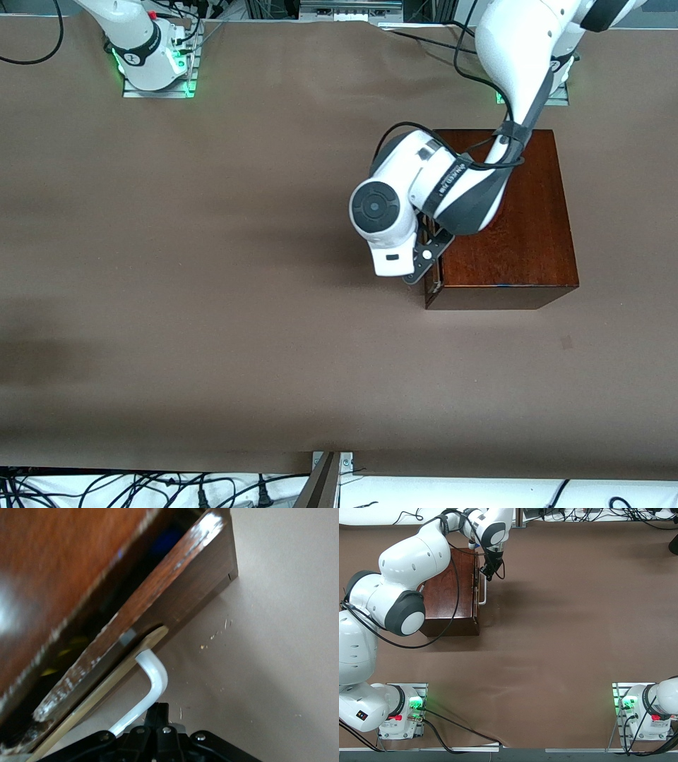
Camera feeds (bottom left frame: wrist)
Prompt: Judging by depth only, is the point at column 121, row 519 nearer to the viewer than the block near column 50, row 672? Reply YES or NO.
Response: YES

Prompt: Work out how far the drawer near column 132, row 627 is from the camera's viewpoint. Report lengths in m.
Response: 0.103

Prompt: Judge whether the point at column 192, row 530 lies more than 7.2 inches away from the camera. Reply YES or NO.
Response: NO

